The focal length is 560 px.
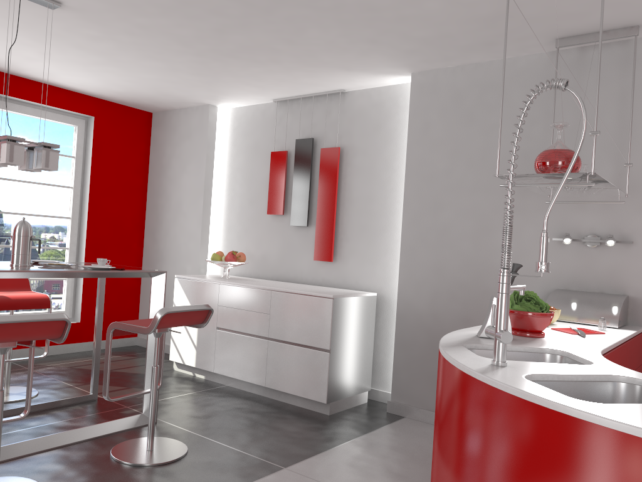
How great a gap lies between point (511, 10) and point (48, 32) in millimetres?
3079

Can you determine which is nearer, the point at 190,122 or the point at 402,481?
the point at 402,481

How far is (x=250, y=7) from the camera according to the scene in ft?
10.7

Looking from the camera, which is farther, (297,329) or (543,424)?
(297,329)

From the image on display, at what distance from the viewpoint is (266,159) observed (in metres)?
5.44

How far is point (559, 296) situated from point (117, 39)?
3431 millimetres

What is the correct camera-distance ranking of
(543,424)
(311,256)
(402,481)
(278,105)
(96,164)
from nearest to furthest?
(543,424)
(402,481)
(311,256)
(278,105)
(96,164)

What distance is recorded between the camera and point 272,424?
3.78 metres

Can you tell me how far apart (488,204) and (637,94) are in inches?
43.3

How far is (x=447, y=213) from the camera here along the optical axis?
13.2 feet

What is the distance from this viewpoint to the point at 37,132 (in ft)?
17.6

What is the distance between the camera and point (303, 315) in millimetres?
4188

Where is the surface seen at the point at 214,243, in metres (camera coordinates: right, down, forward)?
(-1.12, 0.03, 5.83)

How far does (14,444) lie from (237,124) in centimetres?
362

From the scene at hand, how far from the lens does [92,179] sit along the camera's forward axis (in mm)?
5697

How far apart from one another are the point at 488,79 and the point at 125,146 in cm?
388

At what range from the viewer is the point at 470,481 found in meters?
1.67

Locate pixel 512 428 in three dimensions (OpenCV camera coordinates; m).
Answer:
(0.52, 0.50, 1.50)

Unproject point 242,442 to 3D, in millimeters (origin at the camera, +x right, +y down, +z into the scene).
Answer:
(-483, 1232, 3410)

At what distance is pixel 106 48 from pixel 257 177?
1.84 m

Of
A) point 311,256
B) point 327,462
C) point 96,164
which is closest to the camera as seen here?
point 327,462

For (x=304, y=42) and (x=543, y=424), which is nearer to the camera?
(x=543, y=424)

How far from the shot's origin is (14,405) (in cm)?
384
